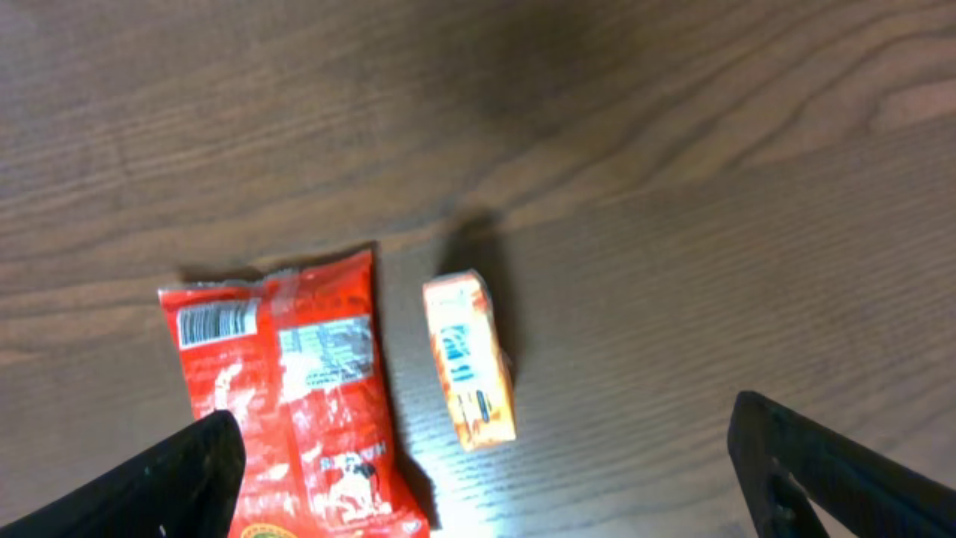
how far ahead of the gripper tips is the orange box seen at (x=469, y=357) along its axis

4.0 inches

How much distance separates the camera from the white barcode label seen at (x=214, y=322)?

9.3 inches

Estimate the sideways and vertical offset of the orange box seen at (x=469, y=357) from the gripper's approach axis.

left: 0.1 inches, down: 2.0 inches

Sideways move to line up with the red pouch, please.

left: 3.8 inches

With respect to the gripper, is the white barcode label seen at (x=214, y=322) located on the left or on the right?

left

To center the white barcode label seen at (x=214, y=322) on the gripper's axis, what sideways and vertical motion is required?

left: 5.0 inches, down: 2.0 inches

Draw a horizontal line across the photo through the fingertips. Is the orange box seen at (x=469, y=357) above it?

yes

